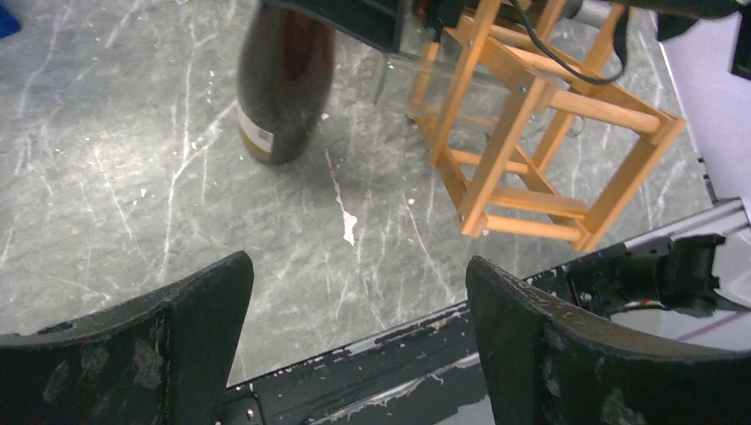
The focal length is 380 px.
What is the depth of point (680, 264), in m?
0.430
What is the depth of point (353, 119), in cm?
45.1
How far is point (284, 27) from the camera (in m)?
0.221
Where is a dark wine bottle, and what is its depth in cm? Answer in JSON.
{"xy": [285, 70], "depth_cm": 25.1}
